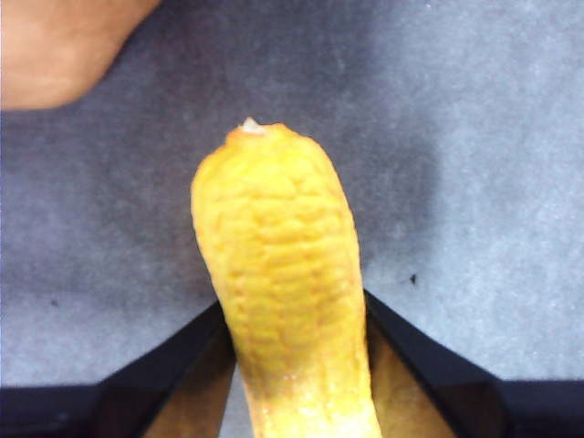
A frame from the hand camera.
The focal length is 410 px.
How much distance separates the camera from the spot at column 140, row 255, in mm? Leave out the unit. 130
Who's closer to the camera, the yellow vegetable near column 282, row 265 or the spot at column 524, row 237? yellow vegetable near column 282, row 265
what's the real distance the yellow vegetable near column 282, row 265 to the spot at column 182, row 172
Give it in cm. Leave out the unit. 5.2
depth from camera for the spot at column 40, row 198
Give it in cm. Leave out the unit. 12.2
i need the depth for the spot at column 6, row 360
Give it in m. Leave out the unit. 0.125
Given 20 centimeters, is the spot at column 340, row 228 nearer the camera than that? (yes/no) Yes
